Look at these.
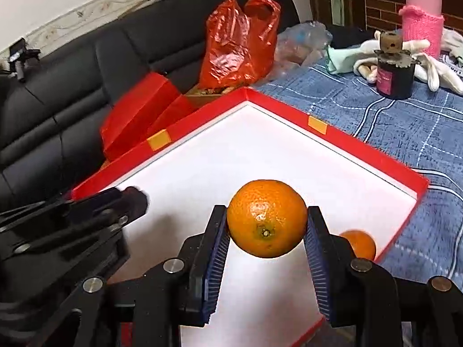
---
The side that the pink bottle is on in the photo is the right.
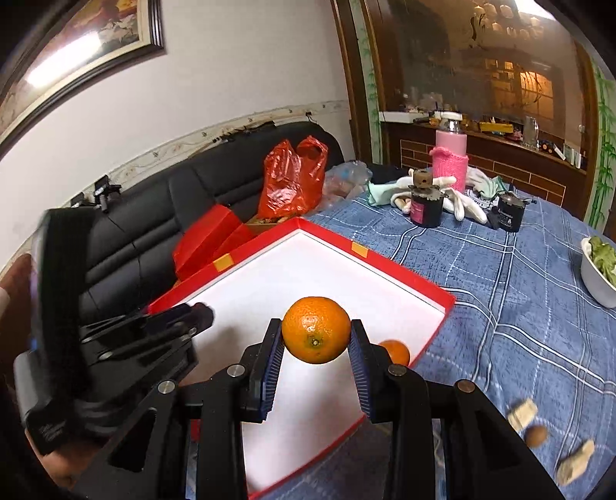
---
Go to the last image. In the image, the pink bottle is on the right.
